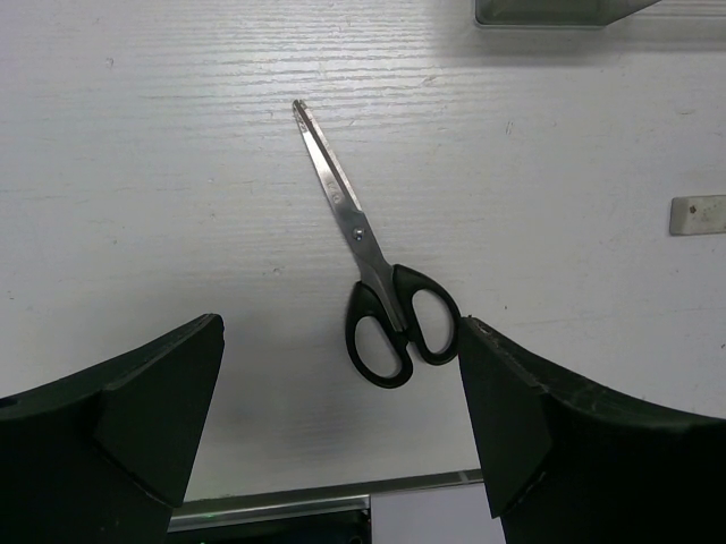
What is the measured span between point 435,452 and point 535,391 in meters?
0.204

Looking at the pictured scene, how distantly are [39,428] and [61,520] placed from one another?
2.0cm

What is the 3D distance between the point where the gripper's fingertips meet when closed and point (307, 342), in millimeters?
99

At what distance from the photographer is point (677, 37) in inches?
9.20

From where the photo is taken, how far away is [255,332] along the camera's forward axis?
239mm

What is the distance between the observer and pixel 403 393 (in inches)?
10.15

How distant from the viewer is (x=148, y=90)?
0.208 meters

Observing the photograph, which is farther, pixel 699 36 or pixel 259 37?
pixel 699 36

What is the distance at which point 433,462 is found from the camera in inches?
10.64

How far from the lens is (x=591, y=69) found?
0.232 meters

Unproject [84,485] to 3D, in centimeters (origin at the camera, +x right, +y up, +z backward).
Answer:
(-4.6, -3.6, -7.6)

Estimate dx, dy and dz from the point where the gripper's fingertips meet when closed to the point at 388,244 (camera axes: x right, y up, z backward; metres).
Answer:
(0.024, 0.034, -0.089)

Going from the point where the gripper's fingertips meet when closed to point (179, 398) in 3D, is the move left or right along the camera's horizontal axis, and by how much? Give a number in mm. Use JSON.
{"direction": "left", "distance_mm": 40}

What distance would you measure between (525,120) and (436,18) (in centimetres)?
6.9

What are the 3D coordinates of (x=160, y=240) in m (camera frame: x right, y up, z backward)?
(-0.098, 0.018, -0.224)

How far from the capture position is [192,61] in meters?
0.208

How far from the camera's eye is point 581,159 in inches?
9.49

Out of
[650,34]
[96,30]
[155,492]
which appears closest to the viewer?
[155,492]

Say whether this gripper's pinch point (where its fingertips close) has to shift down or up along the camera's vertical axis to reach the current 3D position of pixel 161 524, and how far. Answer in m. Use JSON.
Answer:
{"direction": "down", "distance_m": 0.043}

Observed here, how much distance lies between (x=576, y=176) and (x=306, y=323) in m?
0.168

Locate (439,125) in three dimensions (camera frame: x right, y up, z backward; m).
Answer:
(0.044, 0.078, -0.228)

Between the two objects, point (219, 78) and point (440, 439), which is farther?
point (440, 439)

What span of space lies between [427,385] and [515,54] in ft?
0.604

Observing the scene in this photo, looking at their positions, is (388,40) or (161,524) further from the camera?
(388,40)

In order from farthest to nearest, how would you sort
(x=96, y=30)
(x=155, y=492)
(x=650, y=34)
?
1. (x=650, y=34)
2. (x=96, y=30)
3. (x=155, y=492)

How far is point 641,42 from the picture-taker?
232 millimetres

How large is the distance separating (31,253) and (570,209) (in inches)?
11.11
